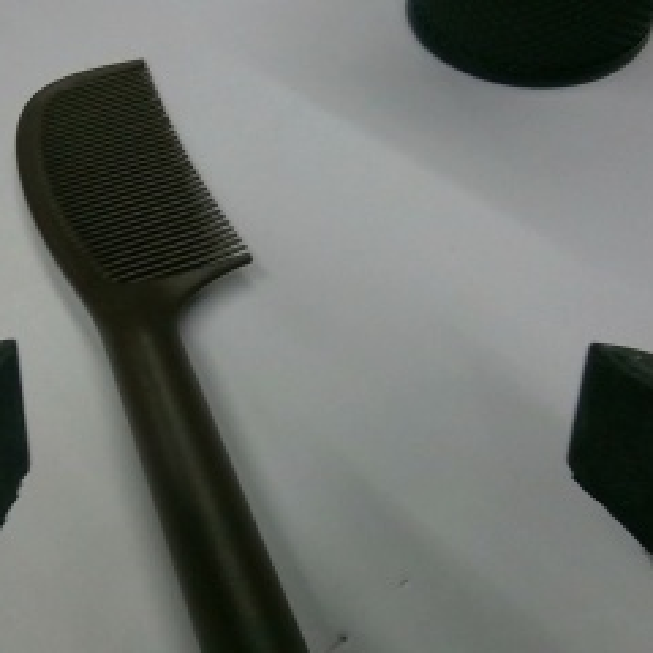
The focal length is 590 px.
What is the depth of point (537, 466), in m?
0.13
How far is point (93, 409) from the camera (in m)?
0.15
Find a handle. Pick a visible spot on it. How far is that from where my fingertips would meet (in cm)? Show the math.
Where the fingertips would meet: at (290, 360), depth ≈ 11.2 cm
Handle: at (229, 586), depth ≈ 11.6 cm
Ahead = object depth - fingertip depth = 11.6 - 11.2 = 0.4 cm
Right of the fingertips ≈ -1.2 cm
Down from the fingertips ≈ 4.5 cm
Straight-line distance = √(ahead² + right² + down²) = √(0.4² + (-1.2)² + 4.5²) = 4.7 cm
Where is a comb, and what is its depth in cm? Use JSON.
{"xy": [142, 240], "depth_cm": 16.8}
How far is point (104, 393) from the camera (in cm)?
15.2
